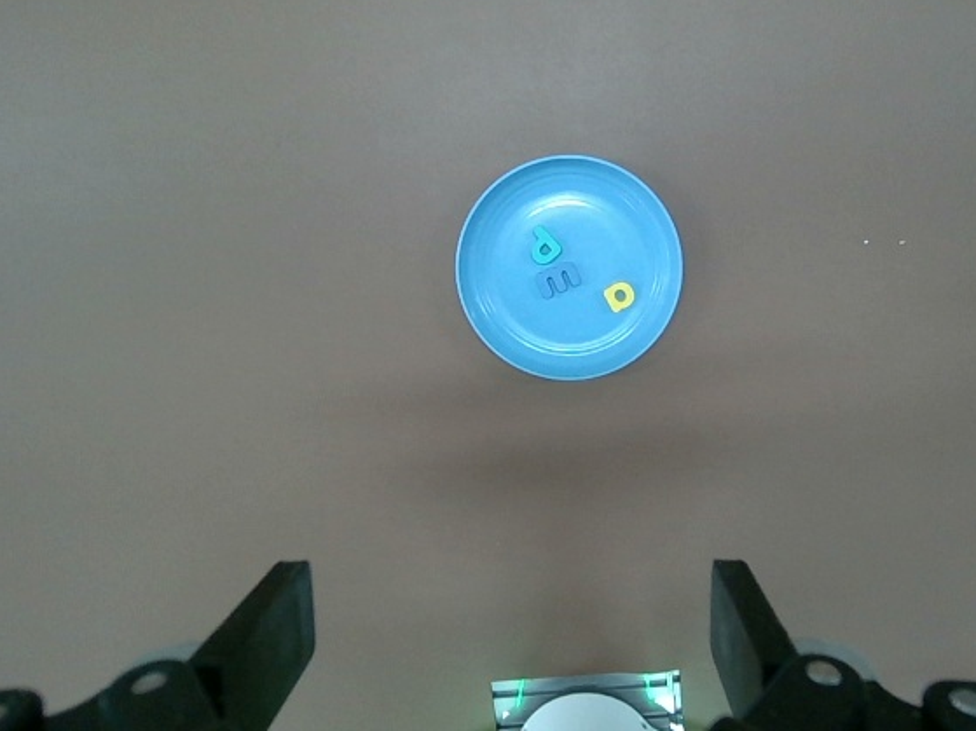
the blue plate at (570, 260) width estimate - 19.7 centimeters
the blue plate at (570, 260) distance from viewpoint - 60.7 centimeters
